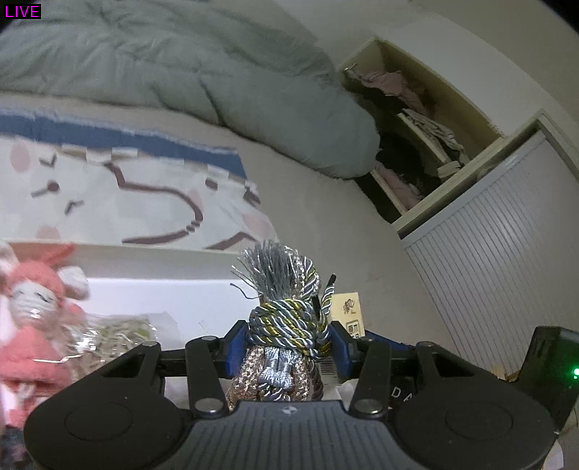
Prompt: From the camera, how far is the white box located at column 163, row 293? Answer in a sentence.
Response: As far as I can tell, the white box located at column 163, row 293 is 0.252 meters from the camera.

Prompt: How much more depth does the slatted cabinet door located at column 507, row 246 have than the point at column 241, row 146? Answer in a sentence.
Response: The distance from the camera to the slatted cabinet door located at column 507, row 246 minus the distance to the point at column 241, row 146 comes out to 0.149 meters.

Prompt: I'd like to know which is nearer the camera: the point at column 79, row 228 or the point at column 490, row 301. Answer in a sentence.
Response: Of the two, the point at column 79, row 228 and the point at column 490, row 301, the one nearest the camera is the point at column 79, row 228.

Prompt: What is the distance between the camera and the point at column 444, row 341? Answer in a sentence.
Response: As far as I can tell, the point at column 444, row 341 is 0.788 meters from the camera.

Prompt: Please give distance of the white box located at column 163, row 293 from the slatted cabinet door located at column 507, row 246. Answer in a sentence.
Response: Taking depth into account, the white box located at column 163, row 293 and the slatted cabinet door located at column 507, row 246 are 1.033 meters apart.

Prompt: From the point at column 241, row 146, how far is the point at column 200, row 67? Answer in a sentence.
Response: Measured in 3D, the distance from the point at column 241, row 146 to the point at column 200, row 67 is 0.221 meters.

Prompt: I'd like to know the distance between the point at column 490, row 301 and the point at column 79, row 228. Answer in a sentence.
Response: The point at column 490, row 301 and the point at column 79, row 228 are 1.112 meters apart.

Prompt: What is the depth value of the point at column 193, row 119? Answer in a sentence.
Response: The estimated depth of the point at column 193, row 119 from the camera is 0.513 meters.

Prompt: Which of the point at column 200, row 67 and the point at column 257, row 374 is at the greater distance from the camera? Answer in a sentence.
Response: Of the two, the point at column 200, row 67 and the point at column 257, row 374, the farther is the point at column 200, row 67.

